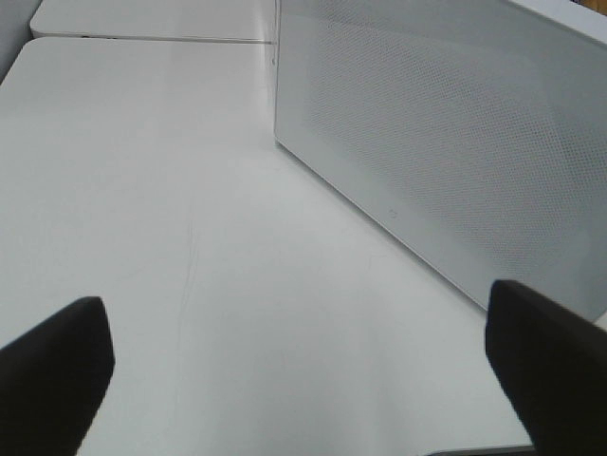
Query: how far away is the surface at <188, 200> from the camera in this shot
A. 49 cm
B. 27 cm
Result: A
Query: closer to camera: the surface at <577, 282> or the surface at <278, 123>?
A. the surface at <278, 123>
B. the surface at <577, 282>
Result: B
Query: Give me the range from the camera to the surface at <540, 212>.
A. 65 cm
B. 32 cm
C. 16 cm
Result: B
